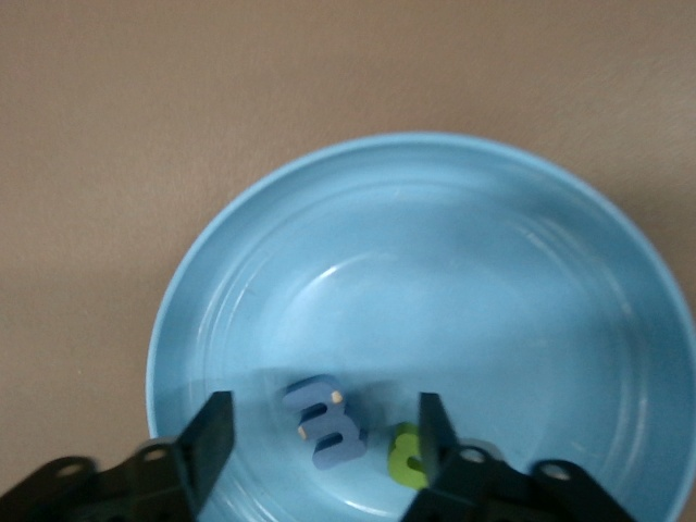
- Please identify which of pixel x=153, y=44 and pixel x=655, y=309 is nearest the camera.
- Pixel x=655, y=309.
- Given pixel x=201, y=491 and the plate at pixel x=435, y=273, return the one closer to the camera.
- Pixel x=201, y=491.
- At what distance from the camera does the green letter at pixel x=405, y=458 appear?
- 16.9cm.
- what is distance of the blue letter at pixel x=323, y=420 to the camera
- 17.1cm.
- How much distance separates the camera from pixel x=670, y=61?
- 15.4cm.
- Depth reading at pixel x=62, y=417?
- 19.5cm.
- What distance is there between the plate at pixel x=435, y=273 and the green letter at pixel x=405, y=458?
- 7.5cm.
- Estimate the distance from the camera to pixel x=107, y=158.
- 17.7cm.
